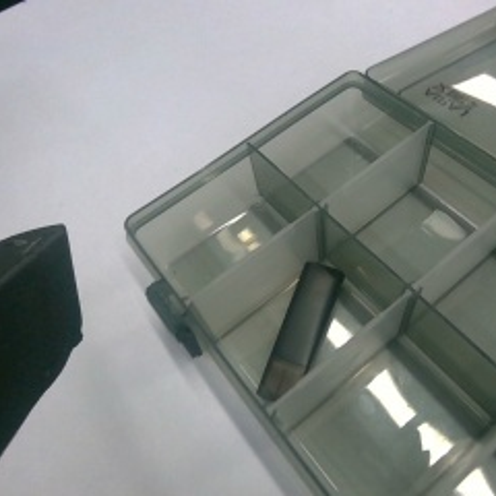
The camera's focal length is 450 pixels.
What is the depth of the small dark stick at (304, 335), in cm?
18.8
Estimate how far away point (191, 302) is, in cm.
16.2
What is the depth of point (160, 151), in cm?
26.0
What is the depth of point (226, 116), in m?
0.269
